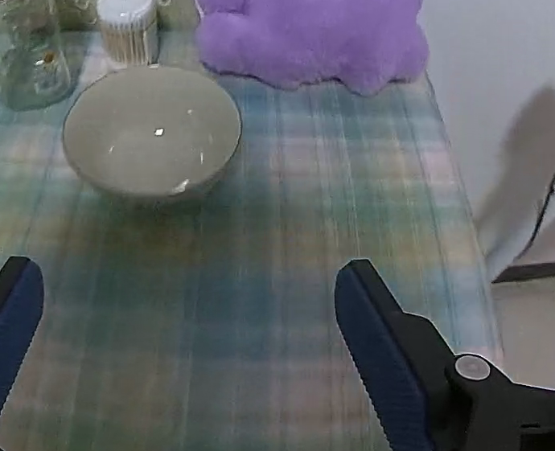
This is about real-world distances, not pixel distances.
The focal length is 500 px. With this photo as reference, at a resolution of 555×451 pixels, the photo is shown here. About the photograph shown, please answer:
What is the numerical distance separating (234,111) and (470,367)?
0.286 m

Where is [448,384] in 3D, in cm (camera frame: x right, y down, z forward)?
(3.1, 2.9, 8.2)

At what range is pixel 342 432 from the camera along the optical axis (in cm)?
30.0

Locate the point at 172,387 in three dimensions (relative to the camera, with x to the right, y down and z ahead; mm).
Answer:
(-63, 106, 304)

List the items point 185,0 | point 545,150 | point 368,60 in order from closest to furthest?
point 368,60
point 185,0
point 545,150

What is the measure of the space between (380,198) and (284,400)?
0.179m

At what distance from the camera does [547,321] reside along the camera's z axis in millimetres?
1143

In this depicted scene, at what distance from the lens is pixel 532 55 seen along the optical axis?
1.832ft

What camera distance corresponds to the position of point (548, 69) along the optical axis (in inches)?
22.76

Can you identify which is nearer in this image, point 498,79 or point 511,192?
point 498,79

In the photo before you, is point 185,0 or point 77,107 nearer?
point 77,107

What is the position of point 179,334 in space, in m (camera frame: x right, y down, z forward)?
(-0.063, 0.074, 0.324)

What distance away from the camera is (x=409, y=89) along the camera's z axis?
474mm

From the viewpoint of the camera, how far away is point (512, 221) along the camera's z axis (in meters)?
0.889

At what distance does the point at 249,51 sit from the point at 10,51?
211 mm

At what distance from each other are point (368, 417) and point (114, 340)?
175 millimetres

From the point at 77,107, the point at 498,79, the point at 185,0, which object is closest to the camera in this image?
the point at 77,107

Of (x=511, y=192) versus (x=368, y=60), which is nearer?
(x=368, y=60)

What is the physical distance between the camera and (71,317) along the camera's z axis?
1.041ft

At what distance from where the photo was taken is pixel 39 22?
342 millimetres

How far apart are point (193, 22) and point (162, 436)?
409 millimetres

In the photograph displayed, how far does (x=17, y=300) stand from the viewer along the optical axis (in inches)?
3.67

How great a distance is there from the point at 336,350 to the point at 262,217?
0.382 ft
